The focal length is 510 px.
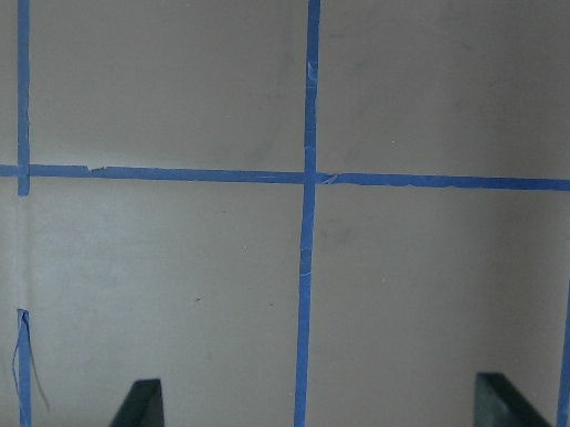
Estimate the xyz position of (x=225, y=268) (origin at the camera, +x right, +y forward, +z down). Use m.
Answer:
(-0.052, 0.450, 0.048)

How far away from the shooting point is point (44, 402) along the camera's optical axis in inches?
18.13

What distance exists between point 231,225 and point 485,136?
0.760 ft

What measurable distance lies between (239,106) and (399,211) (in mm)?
165

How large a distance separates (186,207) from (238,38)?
151mm

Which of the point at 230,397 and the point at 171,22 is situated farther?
the point at 230,397

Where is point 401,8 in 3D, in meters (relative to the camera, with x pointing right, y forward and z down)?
(0.098, 0.429, -0.172)

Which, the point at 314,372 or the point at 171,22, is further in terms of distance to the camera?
the point at 314,372

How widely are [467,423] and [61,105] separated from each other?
45.5cm

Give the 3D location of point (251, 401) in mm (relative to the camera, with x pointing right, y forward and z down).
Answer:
(-30, 464, 169)

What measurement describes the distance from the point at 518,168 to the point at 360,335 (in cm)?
20.1

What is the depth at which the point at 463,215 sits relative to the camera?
1.475ft

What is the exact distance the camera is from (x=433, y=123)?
0.440 m

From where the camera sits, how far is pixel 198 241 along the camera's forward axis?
0.447 m

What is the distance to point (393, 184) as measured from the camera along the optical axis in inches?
17.54

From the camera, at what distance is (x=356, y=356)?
46.2 centimetres

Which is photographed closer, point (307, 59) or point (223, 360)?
point (307, 59)

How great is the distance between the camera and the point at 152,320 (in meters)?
0.454

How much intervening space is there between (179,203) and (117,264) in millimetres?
76

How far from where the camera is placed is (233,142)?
0.438 metres

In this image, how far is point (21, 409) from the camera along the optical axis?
460 mm
